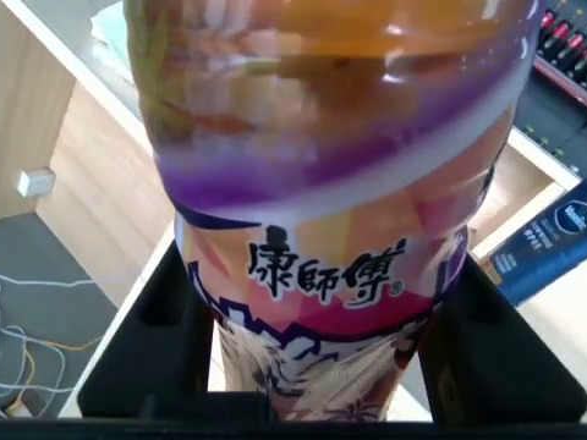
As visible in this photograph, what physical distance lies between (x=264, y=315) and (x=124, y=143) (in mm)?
1189

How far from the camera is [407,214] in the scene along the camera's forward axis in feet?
0.215

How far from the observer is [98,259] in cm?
132.7

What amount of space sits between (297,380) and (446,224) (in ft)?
0.143

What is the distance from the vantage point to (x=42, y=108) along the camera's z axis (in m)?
1.089

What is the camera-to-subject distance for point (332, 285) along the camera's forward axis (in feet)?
0.229

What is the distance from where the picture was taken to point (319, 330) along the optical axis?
75 millimetres

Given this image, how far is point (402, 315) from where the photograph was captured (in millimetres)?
78

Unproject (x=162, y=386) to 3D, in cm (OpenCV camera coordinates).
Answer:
(-2.3, 2.9, 6.8)

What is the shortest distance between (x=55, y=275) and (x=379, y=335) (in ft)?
4.520

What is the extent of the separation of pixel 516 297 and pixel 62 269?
127.5 cm

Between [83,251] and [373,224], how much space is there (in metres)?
1.452

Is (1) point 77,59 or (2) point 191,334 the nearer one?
(2) point 191,334

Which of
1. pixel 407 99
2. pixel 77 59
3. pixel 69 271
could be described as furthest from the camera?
pixel 69 271

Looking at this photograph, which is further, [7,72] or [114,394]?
[7,72]

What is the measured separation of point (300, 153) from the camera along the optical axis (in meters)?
0.059

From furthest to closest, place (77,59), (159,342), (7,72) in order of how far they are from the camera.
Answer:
(7,72) > (77,59) > (159,342)

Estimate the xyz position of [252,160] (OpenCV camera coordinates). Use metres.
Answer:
(-0.006, -0.009, 0.060)

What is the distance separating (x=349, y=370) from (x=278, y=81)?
0.059 m

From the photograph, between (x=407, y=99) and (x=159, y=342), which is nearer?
(x=407, y=99)

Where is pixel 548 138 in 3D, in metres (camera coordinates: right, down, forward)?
(1.159, -0.371, 1.884)

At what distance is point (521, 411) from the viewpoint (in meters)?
0.067

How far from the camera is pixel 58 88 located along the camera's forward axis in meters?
1.080
